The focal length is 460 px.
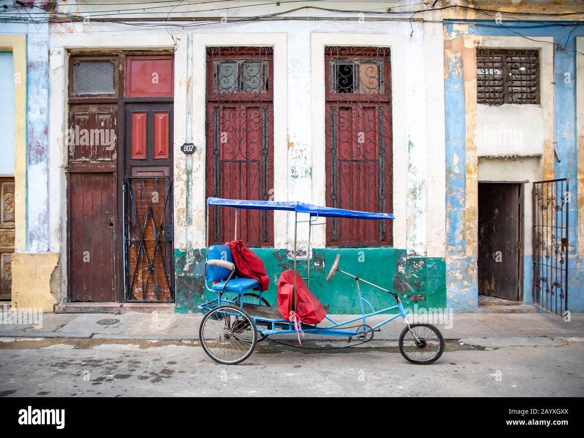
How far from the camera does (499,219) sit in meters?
9.25

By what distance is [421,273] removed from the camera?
328 inches

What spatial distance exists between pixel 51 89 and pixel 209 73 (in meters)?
2.90

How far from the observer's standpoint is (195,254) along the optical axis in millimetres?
8286

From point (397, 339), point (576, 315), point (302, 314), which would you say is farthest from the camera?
point (576, 315)

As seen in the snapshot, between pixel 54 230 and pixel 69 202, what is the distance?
62 centimetres

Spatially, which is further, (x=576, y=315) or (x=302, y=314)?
(x=576, y=315)

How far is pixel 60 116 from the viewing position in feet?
27.6

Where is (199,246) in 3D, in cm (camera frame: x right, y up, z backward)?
(-168, -49, -832)

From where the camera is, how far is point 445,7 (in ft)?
27.6

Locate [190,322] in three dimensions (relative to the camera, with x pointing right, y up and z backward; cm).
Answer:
(-171, -175, -773)

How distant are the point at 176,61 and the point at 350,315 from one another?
220 inches

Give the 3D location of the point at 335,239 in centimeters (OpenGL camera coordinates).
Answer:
(81, -38, -853)

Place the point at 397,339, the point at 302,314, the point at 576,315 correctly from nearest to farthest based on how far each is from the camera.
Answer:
the point at 302,314, the point at 397,339, the point at 576,315

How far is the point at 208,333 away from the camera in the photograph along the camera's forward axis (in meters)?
6.77

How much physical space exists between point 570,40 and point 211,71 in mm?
6784

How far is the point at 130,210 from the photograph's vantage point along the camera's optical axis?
859cm

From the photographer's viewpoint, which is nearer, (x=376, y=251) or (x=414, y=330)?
(x=414, y=330)

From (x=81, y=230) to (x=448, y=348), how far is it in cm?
675

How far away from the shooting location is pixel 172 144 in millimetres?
8631

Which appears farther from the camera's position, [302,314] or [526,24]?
[526,24]

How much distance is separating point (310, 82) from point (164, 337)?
5059mm
